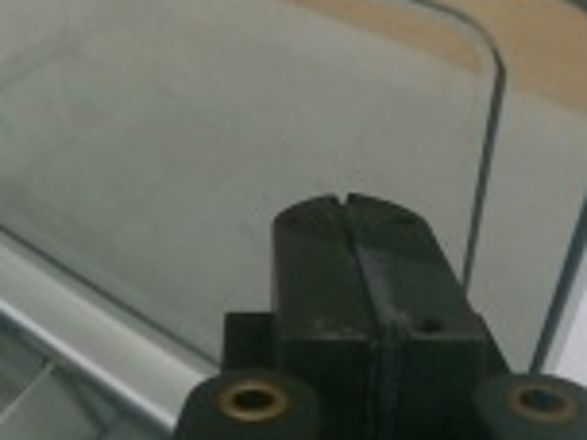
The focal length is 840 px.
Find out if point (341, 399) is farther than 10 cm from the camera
no
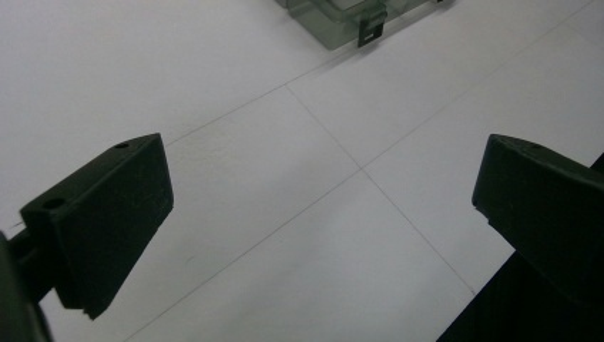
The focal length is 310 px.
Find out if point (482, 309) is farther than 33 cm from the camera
no
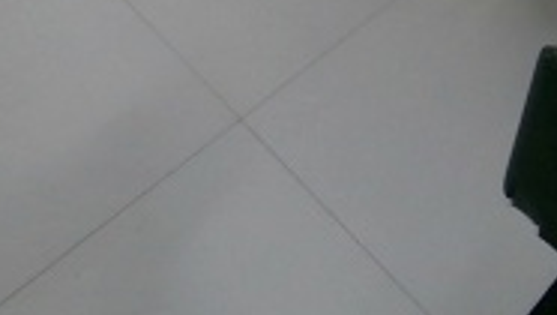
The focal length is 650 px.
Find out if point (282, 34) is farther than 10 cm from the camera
yes
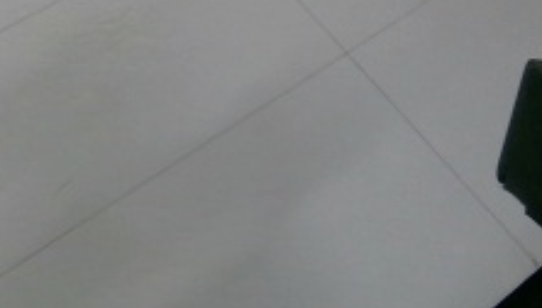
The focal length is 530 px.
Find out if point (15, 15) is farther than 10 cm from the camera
yes
